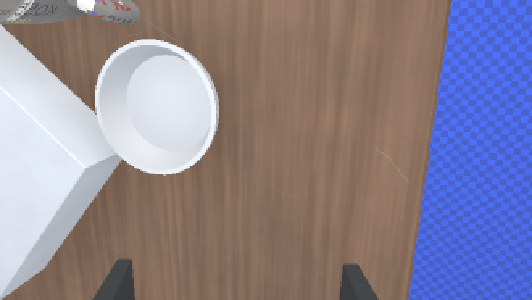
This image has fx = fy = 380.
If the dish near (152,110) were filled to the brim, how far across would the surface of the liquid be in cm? 7.2 centimeters.
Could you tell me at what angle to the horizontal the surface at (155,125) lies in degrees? 0°.
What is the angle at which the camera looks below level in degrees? 69°.
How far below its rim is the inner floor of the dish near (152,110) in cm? 1.9 centimeters.
